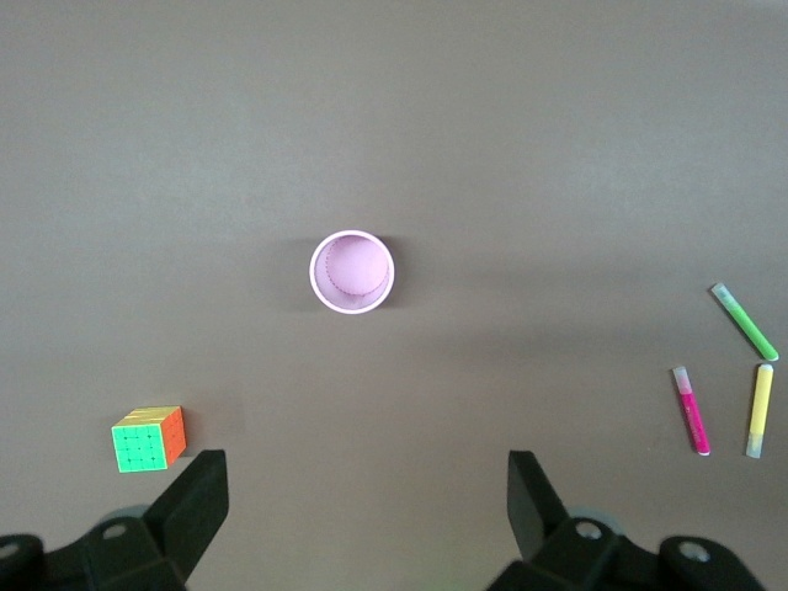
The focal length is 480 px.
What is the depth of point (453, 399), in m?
0.636
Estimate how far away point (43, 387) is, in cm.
61.9
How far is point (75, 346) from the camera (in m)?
0.612
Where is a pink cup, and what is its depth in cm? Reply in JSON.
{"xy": [351, 267], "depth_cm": 59.1}
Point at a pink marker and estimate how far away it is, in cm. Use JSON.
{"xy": [682, 381], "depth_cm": 63.5}
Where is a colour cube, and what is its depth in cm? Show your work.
Pixel: (149, 437)
Opposite edges: (146, 407), (151, 470)
Span in the image = sqrt((151 - 146)**2 + (470 - 407)**2) = 63 px
Actual span ~ 8.1 cm
Depth = focal length * actual span / span in the image = 480 * 8.1 / 63 = 61.7 cm
